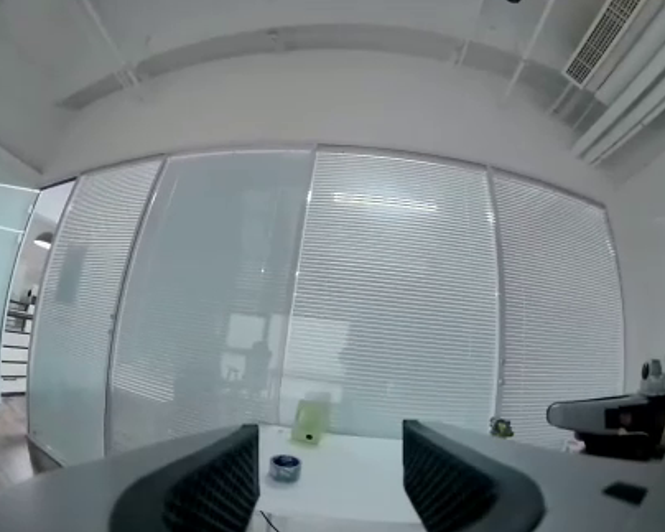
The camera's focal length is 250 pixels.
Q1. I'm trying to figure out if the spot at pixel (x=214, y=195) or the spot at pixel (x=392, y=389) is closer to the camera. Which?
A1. spot at pixel (x=392, y=389)

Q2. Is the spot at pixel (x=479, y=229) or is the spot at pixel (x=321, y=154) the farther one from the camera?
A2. spot at pixel (x=321, y=154)

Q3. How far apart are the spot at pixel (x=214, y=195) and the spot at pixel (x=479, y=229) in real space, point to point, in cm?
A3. 140.2

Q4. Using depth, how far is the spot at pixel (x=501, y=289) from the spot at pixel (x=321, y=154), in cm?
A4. 115.8

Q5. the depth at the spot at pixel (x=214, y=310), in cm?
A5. 108.7

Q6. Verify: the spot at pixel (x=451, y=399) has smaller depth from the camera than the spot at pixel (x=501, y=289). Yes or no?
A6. Yes

